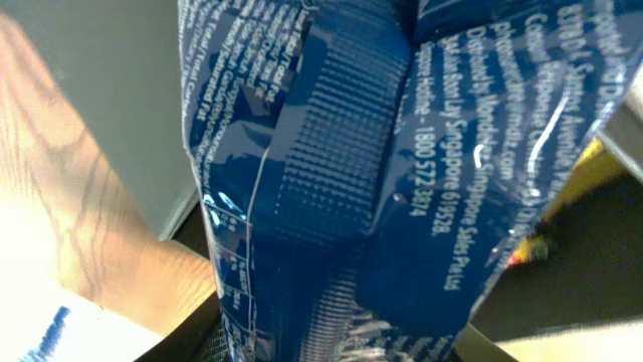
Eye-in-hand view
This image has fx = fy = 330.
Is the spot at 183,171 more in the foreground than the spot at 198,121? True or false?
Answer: False.
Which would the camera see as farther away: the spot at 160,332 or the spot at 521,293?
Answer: The spot at 160,332.
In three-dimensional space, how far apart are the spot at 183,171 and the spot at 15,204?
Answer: Roughly 46.0 centimetres.
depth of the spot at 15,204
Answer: About 44.5 centimetres.
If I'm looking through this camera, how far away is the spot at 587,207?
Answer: Maybe 17.5 centimetres.
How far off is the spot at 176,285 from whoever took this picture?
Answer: Somewhere near 47.6 centimetres.
